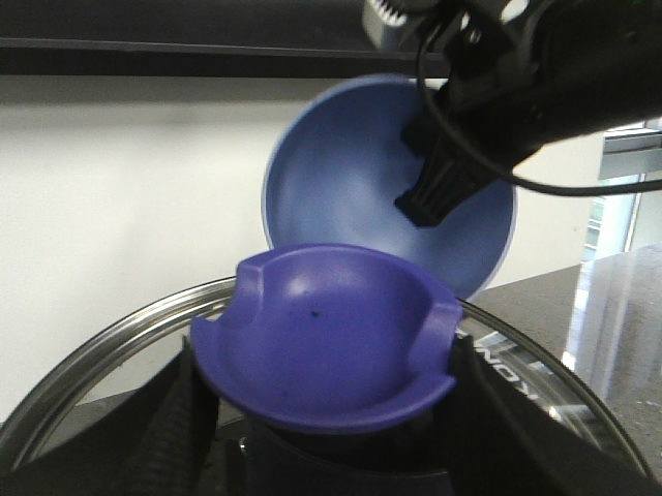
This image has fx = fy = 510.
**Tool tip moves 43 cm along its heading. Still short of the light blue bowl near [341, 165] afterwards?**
No.

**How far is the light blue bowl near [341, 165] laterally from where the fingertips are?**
1.0 cm to the right.

